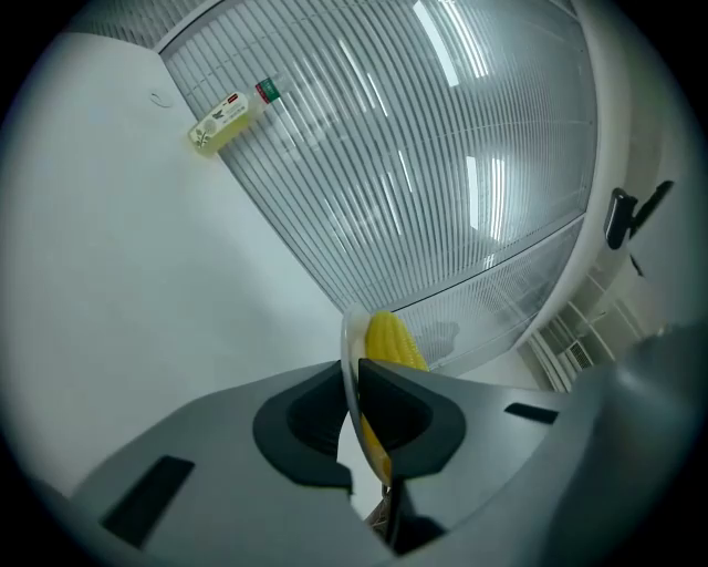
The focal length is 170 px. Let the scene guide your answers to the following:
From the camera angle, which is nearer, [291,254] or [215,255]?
[215,255]

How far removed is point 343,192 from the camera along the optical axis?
1.209 ft

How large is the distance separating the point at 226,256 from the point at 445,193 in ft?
1.720

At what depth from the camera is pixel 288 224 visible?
393 millimetres

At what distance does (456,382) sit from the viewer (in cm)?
6.3

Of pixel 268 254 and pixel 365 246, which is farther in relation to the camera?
pixel 365 246

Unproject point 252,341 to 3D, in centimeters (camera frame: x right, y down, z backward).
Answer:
(-14.1, 8.3, -20.3)

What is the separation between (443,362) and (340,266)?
135.2cm

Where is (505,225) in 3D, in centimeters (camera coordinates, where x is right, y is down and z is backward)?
(57.2, -21.4, -48.8)

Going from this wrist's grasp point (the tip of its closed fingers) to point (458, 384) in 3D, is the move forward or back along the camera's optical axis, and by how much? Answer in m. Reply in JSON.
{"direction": "back", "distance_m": 0.049}

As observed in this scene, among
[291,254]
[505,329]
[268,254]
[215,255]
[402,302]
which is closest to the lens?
[215,255]

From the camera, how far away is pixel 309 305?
0.404m

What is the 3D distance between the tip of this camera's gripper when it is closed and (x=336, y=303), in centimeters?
50.1

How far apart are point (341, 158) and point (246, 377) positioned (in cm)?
42.9

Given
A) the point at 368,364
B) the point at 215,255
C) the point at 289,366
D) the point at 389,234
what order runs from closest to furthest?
the point at 368,364 < the point at 215,255 < the point at 289,366 < the point at 389,234

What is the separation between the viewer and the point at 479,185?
1.271 feet

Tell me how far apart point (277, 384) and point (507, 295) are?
46.68 inches

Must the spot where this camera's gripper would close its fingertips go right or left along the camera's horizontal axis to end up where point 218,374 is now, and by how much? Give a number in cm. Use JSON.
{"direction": "left", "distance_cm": 15.3}

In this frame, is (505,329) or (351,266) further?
(505,329)

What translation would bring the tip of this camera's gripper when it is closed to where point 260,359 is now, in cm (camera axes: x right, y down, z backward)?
(-13.8, 5.5, -9.2)

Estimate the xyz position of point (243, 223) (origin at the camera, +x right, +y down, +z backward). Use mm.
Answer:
(-212, -112, -276)

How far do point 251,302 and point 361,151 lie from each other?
1.222 feet

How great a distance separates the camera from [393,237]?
0.469m

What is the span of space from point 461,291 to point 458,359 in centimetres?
104.6

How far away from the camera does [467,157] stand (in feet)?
1.097

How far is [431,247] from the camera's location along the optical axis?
509mm

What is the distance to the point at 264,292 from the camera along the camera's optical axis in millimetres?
269
